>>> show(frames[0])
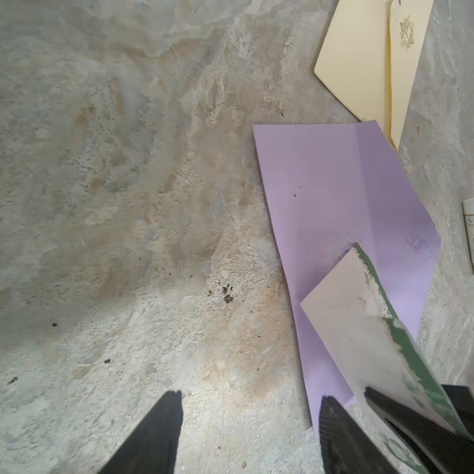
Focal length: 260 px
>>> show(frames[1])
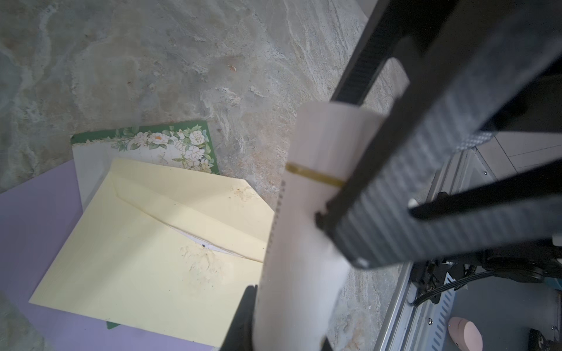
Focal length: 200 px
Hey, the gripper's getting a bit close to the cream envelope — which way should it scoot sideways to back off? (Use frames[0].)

left

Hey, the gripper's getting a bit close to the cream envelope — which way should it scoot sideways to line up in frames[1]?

left

